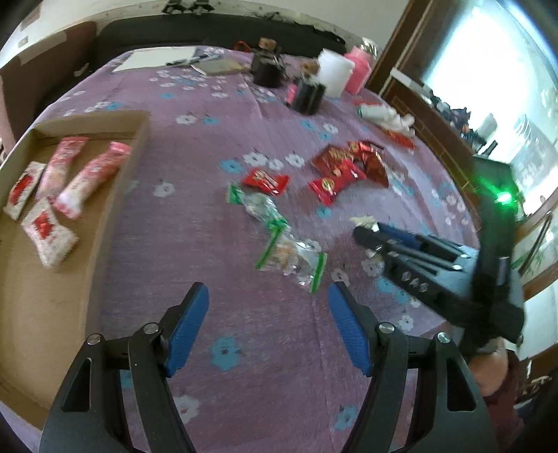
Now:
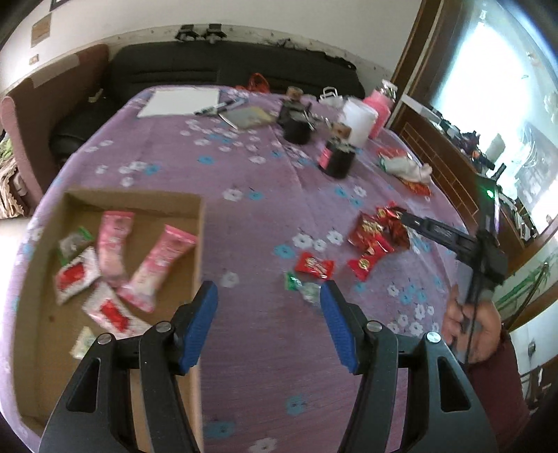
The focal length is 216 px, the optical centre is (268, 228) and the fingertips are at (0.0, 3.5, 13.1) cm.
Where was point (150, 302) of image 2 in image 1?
[76, 210]
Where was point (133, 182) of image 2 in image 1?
[91, 113]
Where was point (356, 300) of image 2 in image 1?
[317, 225]
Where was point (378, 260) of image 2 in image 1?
[347, 187]
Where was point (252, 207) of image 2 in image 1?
[204, 129]
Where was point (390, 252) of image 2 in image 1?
[361, 179]
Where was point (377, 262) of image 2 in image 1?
[346, 188]
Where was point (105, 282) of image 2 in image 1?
[45, 197]
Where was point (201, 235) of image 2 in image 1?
[137, 143]
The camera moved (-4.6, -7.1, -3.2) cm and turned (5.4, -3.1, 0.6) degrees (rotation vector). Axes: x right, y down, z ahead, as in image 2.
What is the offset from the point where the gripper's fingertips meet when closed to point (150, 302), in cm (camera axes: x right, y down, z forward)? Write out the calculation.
Same point in image 1: (76, 210)
Lens distortion: too large to triangulate
Estimated depth ≈ 16.9 cm
Right of the camera ≈ -11.0 cm
Down from the camera ≈ 6.9 cm
From the fingertips = (right, down, depth) - fingertips = (-11.0, 6.9, 16.9) - (0.0, 3.5, 13.1) = (-11.0, 3.4, 3.8) cm
Between the fingers? no
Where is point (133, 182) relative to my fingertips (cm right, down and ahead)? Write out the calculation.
Same point in image 1: (91, 113)
Lens distortion: too large to triangulate
Estimated depth ≈ 26.2 cm
Right of the camera ≈ -19.6 cm
Down from the camera ≈ -6.8 cm
From the fingertips = (right, down, depth) - fingertips = (-19.6, -6.8, 26.2) - (0.0, 3.5, 13.1) = (-19.6, -10.3, 13.1) cm
Between the fingers? no
